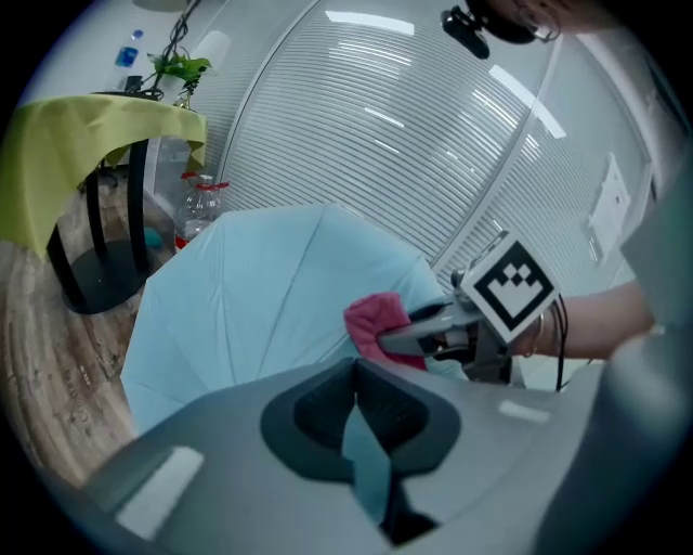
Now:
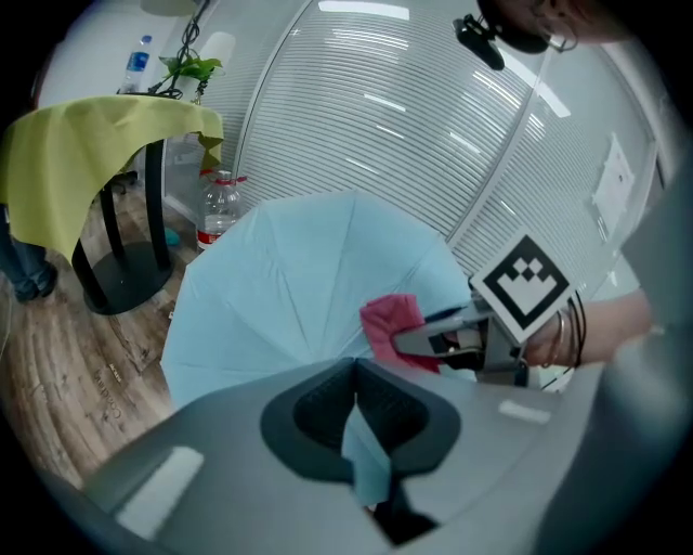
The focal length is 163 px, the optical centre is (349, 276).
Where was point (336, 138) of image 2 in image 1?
[324, 148]
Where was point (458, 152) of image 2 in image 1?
[452, 170]
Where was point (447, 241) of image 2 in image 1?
[434, 262]
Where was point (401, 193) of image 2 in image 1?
[388, 211]
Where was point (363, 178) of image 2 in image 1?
[349, 192]
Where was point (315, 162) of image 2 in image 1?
[301, 172]
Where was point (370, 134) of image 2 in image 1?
[360, 147]
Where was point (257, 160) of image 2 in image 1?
[243, 167]
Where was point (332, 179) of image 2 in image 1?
[317, 192]
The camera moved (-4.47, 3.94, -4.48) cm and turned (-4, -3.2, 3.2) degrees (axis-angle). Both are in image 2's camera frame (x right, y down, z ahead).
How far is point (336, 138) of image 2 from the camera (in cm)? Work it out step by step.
Match in image 1: (324, 148)
Lens distortion: too large to triangulate
Depth by eye ≈ 56.6 cm
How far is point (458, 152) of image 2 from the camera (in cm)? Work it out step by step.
Match in image 1: (452, 170)
Lens distortion: too large to triangulate
Depth by eye ≈ 46.6 cm
